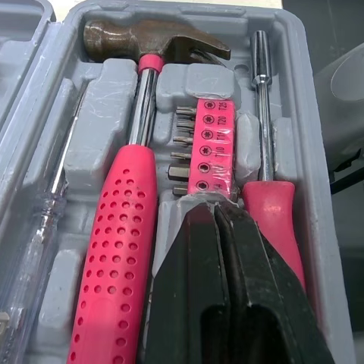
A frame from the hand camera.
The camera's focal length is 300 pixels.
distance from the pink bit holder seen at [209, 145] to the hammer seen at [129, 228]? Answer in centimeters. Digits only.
4.4
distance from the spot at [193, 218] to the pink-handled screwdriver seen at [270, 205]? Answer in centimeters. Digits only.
3.1
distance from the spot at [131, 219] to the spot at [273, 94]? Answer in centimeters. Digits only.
8.8
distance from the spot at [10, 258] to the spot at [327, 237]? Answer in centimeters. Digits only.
10.4
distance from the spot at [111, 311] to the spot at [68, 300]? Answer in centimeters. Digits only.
1.7
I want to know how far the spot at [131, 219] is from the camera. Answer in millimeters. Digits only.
100
